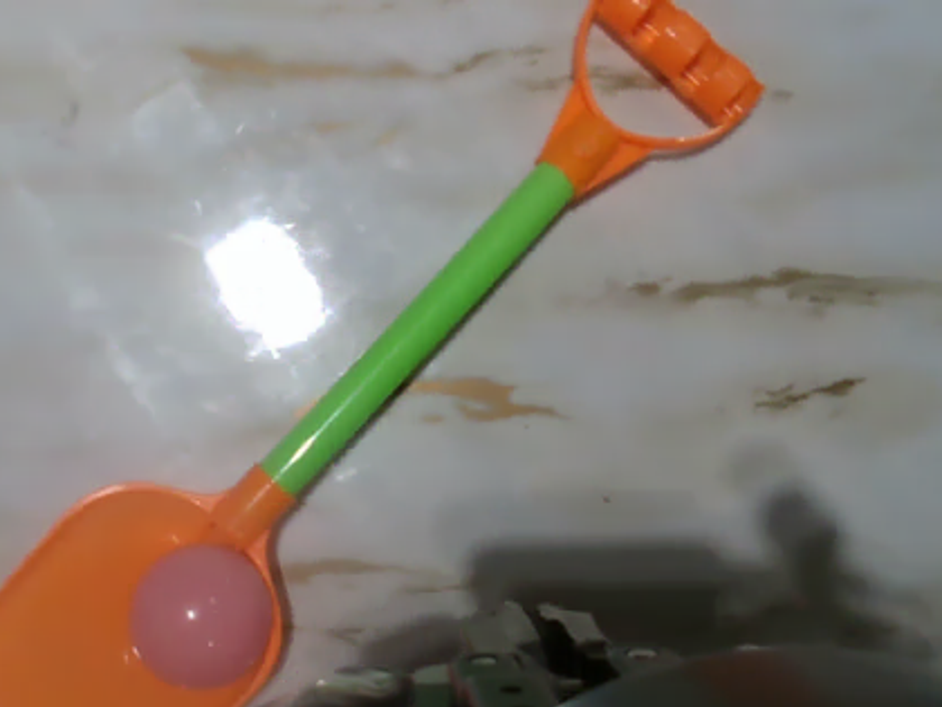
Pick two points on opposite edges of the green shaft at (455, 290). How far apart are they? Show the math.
Physical span ≈ 16.5 cm
Opposite edges: (276, 483), (562, 176)
Apparent span = √((562 − 276)² + (483 − 176)²) = 420 px
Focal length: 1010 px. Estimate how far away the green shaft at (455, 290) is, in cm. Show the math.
Depth = focal length × physical span / apparent span = 1010 × 16.5 / 420 = 39.7 cm
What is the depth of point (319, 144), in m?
0.423
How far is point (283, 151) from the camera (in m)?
0.423
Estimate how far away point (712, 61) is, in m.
0.404
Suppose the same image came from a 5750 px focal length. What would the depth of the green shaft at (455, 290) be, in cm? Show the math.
Depth = focal length × physical span / apparent span = 5750 × 16.5 / 420 = 225.9 cm
